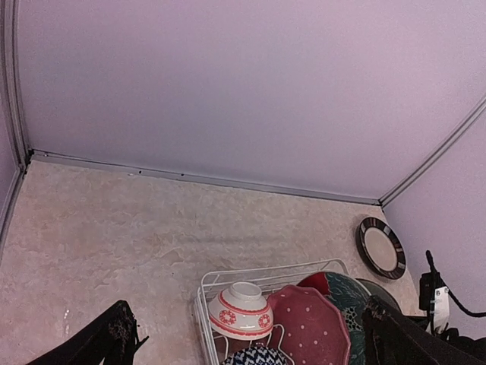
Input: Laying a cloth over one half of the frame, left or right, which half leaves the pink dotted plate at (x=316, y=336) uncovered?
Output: left
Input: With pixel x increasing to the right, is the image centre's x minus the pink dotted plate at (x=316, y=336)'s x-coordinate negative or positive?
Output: negative
